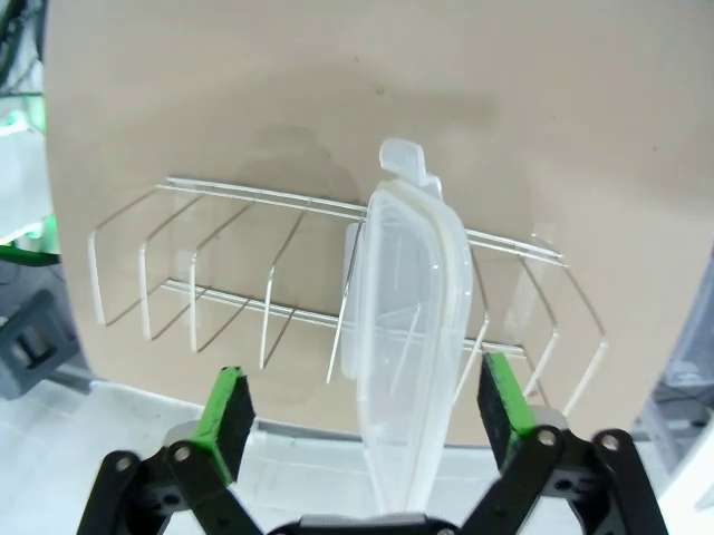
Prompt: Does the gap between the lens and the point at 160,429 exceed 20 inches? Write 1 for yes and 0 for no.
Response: 1

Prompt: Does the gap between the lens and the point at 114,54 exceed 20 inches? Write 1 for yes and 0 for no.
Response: 0

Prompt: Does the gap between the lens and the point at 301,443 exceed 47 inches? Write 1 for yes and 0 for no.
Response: 1

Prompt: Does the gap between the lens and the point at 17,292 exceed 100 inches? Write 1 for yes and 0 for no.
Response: 0

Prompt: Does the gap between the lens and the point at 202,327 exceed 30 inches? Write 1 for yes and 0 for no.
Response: 0

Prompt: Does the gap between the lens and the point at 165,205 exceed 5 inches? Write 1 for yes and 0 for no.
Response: 1

